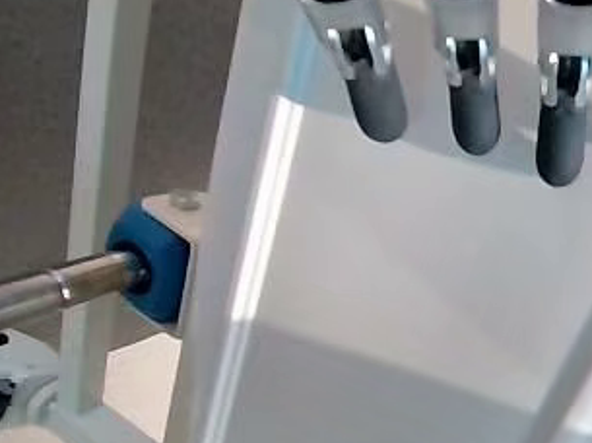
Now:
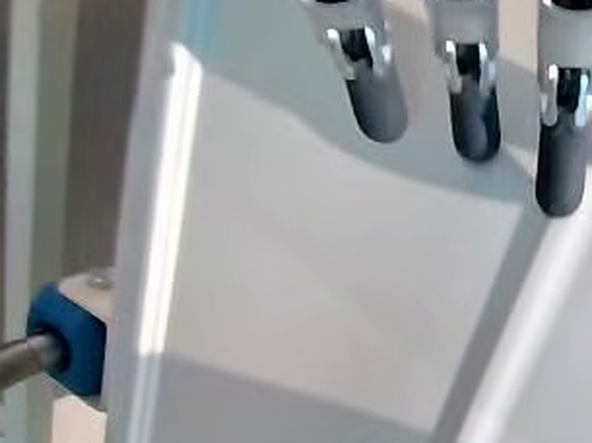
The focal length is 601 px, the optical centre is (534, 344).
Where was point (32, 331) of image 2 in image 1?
[112, 247]
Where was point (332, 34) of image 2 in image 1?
on the gripper
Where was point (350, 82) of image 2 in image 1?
on the gripper
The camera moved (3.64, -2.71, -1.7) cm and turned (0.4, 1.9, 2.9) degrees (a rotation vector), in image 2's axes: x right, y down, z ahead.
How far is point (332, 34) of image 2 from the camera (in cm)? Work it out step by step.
In image 1: it moves with the camera, so can't triangulate
Depth ~ 13.0 cm
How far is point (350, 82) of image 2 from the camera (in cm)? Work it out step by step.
In image 1: it moves with the camera, so can't triangulate
Depth ~ 14.8 cm
